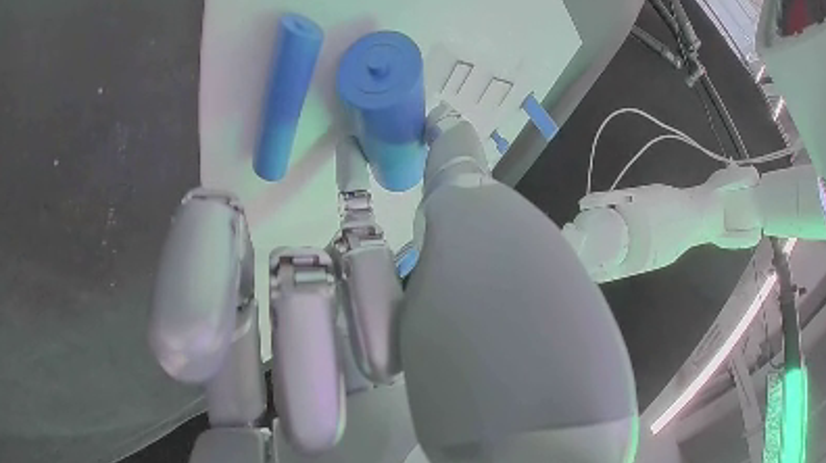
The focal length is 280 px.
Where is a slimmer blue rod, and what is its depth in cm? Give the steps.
Pixel: (286, 92)
Edge pixels: (271, 179), (303, 17)
Size in the image = √((303 − 271)² + (179 − 17)²) = 165 px
Physical size ≈ 4.9 cm
Distance from the camera = focal length × physical size / size in the image = 280 × 4.9 / 165 = 8.3 cm
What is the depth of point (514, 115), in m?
0.30
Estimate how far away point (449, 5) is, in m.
0.12
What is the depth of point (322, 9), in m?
0.08
